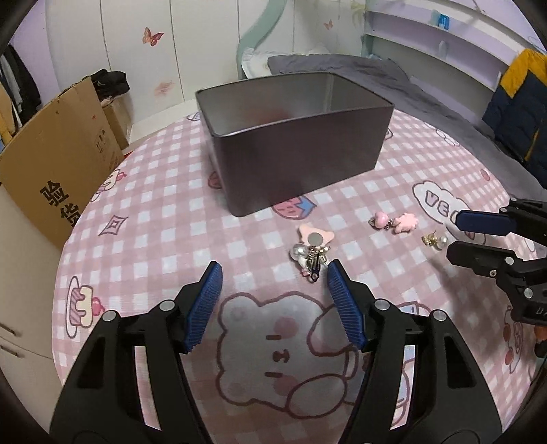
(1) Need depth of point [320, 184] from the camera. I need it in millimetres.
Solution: The camera is 163 mm from point [320, 184].
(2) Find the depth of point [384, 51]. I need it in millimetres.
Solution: Depth: 1242 mm.
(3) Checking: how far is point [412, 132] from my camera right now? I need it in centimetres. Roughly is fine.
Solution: 24 cm, roughly.
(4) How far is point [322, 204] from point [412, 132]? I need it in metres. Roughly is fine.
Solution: Somewhere around 0.20 m.
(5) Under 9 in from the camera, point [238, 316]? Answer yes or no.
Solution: Yes.
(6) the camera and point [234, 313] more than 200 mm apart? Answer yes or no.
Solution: No.
